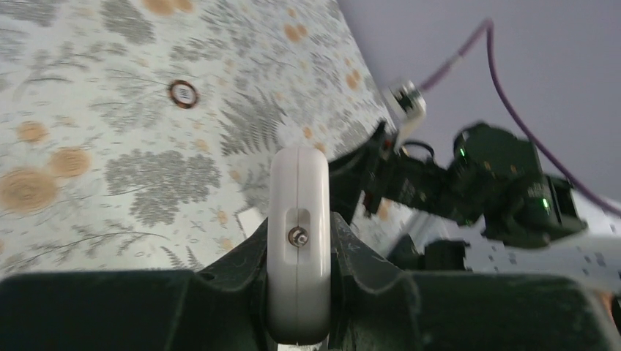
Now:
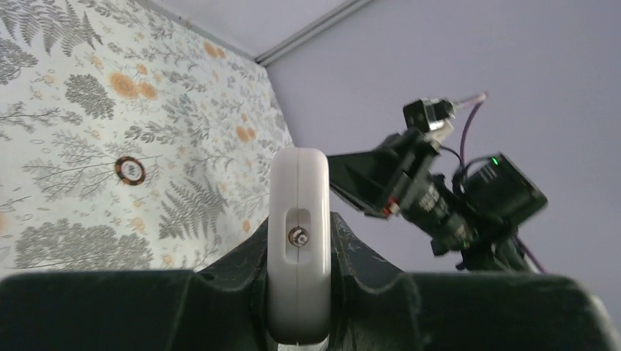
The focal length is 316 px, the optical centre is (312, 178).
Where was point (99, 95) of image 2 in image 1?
[135, 19]
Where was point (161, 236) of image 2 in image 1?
[224, 154]
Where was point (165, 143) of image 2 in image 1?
[211, 59]
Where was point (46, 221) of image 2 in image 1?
[122, 153]
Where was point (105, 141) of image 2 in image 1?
[153, 68]
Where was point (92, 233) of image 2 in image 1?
[162, 159]
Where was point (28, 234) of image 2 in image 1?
[110, 166]
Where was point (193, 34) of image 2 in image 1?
out of view
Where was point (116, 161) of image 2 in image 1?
[167, 87]
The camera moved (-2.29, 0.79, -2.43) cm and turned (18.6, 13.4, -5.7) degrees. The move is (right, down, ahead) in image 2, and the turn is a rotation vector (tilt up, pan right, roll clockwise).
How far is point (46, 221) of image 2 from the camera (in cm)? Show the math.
Match in image 1: (122, 153)
Lens distortion: small
With the camera's turn undone = (122, 153) rotated by (-18.6, -13.4, 5.7) degrees = (-4, 235)
Parallax in x = -4 - 46 = -50 px
Pixels from centre = -4 - 312 = -316 px
Depth = (focal length · move right - pixels from centre · move ahead) / parallax = (316 · (-2.29) - (-316) · (-2.43)) / (-50) = (-723.64 - 767.88) / (-50) = -1491.52 / (-50) = 29.8 cm
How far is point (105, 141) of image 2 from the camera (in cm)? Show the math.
Match in image 1: (153, 68)
Lens distortion: small
With the camera's turn undone = (153, 68) rotated by (-18.6, -13.4, 5.7) degrees = (70, 147)
Parallax in x = 70 - 105 = -35 px
Pixels from centre = 70 - 312 = -242 px
Depth = (focal length · move right - pixels from centre · move ahead) / parallax = (316 · (-2.29) - (-242) · (-2.43)) / (-35) = (-723.64 - 588.06) / (-35) = -1311.7 / (-35) = 37.5 cm
